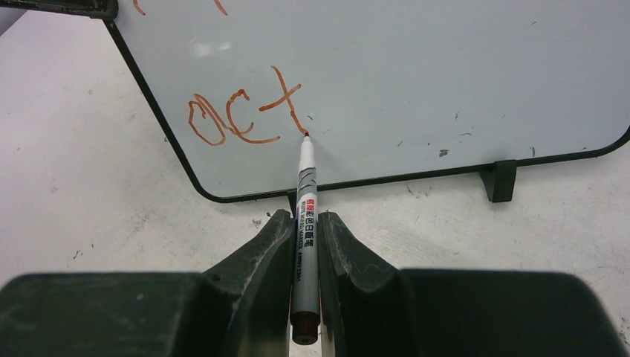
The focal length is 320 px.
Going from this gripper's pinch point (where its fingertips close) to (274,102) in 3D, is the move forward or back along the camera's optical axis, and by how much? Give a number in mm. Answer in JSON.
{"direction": "forward", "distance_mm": 53}

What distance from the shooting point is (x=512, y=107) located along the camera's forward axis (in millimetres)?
193

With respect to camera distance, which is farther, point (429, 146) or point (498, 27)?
point (429, 146)

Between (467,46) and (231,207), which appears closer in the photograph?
(467,46)

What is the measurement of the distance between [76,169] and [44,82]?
0.15 m

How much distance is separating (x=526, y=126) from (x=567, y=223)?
3.13 inches

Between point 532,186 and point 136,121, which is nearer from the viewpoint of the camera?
point 532,186

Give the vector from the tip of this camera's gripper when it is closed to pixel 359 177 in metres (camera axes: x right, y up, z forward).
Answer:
(0.037, 0.018, 0.082)

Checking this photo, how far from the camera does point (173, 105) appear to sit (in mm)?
208

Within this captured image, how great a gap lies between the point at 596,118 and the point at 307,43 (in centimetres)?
18.2

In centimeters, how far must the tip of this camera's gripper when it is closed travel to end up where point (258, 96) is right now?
9.2

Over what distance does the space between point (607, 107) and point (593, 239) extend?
87 millimetres

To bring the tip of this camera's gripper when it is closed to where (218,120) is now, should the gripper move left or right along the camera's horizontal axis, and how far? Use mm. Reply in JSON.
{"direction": "left", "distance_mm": 59}

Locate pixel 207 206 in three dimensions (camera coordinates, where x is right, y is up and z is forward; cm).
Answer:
(-9.2, -2.5, 28.2)

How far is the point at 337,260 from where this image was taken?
3.32 inches

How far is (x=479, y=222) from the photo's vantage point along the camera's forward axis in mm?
232

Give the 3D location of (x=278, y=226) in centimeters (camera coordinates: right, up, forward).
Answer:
(-1.2, -1.7, 11.6)

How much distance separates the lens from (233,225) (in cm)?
26.9

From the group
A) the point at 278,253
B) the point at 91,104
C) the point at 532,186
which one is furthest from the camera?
the point at 91,104

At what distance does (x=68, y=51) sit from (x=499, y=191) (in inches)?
20.18

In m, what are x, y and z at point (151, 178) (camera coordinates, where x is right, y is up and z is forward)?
(-0.153, 0.000, 0.305)

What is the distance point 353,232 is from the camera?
24.7cm

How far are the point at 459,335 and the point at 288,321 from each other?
8.4 cm

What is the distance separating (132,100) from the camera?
1.157ft

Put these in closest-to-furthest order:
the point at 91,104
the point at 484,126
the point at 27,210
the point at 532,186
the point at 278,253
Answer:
the point at 278,253 < the point at 484,126 < the point at 532,186 < the point at 27,210 < the point at 91,104

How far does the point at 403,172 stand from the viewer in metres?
0.23

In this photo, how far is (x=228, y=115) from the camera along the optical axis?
8.29 inches
